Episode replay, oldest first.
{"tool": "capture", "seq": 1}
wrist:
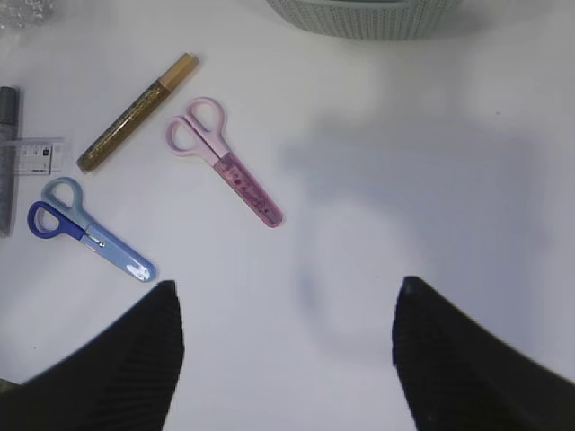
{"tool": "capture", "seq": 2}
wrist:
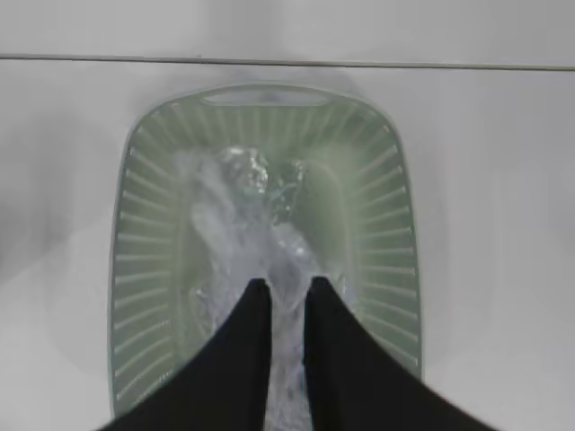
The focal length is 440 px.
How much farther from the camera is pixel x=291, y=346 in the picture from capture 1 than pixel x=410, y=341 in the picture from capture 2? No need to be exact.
0.08 metres
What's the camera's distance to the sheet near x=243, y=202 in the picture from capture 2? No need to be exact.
0.32 metres
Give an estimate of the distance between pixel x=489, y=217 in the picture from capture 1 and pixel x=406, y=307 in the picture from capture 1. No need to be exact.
0.23 metres
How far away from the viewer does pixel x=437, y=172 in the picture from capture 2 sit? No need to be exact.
0.33 metres
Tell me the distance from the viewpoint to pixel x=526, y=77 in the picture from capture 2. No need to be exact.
0.34 metres
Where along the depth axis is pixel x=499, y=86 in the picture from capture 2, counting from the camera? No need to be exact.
0.34 metres
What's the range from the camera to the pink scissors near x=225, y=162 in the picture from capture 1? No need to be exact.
0.35 metres
